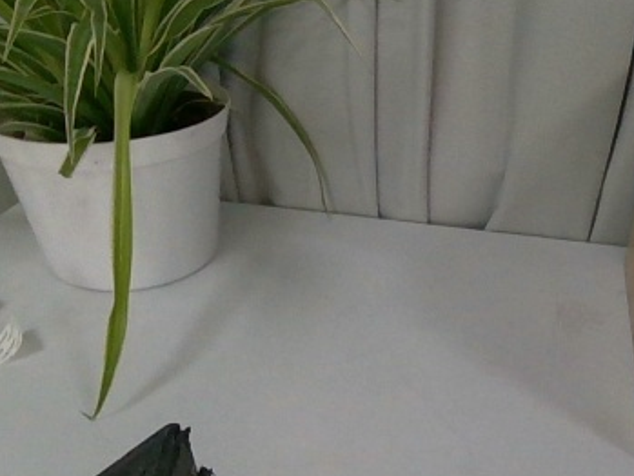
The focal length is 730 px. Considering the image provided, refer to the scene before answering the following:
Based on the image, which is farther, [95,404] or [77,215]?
[77,215]

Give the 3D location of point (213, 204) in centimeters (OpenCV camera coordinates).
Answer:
(-9.1, -3.0, 66.7)

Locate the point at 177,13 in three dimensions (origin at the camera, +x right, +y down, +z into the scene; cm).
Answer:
(-9.7, -15.7, 53.9)

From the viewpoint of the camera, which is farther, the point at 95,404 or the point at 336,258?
the point at 336,258

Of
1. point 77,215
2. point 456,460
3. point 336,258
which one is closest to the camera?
point 456,460

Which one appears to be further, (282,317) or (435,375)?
(282,317)

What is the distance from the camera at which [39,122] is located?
587 millimetres

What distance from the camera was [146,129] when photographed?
0.590 m

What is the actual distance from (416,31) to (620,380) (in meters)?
0.343

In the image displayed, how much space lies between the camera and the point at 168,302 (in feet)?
2.072

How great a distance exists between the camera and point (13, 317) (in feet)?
2.020

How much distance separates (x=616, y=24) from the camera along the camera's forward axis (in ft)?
1.911

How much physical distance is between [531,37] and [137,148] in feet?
1.108

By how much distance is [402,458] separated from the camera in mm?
451

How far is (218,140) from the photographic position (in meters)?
0.636

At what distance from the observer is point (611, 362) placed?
52.7 centimetres

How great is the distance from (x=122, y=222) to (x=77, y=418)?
0.452 ft

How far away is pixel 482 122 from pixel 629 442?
33.2 cm

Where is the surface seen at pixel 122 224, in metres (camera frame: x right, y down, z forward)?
(-0.128, -0.008, 0.501)

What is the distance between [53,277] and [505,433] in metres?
0.434

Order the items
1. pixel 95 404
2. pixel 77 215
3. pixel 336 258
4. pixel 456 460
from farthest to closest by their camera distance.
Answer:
pixel 336 258 → pixel 77 215 → pixel 95 404 → pixel 456 460

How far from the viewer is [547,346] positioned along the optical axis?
55.2cm

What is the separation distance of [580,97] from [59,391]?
0.489 metres
